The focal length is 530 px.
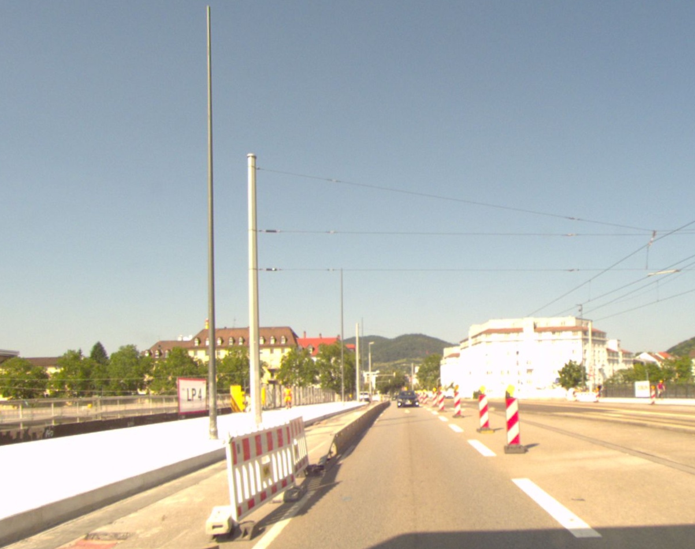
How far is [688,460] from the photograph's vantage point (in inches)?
347

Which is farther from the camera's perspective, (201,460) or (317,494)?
(201,460)

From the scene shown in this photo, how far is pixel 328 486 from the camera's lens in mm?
8408

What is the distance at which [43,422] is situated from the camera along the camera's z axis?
15974 mm

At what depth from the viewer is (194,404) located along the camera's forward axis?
26.3m

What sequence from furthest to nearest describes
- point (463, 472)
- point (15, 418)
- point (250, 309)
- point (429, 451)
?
point (250, 309) → point (15, 418) → point (429, 451) → point (463, 472)

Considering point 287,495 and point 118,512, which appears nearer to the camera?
point 287,495

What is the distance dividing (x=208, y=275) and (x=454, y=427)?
10.0 metres

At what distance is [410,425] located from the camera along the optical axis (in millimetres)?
20379

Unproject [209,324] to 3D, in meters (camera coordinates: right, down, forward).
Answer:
(-3.69, 1.42, 15.00)

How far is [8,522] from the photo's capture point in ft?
20.6

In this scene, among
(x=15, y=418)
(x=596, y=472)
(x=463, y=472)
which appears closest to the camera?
(x=596, y=472)

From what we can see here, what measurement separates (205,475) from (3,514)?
4.39m

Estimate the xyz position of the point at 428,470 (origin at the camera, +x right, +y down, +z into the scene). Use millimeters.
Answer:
(1554, 3689, 9429)

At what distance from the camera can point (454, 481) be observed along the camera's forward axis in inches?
327

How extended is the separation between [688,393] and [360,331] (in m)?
36.4

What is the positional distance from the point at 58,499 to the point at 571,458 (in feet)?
30.0

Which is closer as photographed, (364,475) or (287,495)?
(287,495)

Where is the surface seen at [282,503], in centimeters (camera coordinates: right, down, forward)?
(-87, 304, 676)

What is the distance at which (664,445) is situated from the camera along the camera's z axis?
10.9 m

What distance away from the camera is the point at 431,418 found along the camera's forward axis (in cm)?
2427

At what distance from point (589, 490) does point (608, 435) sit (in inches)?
302

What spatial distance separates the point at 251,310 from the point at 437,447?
8.97 m
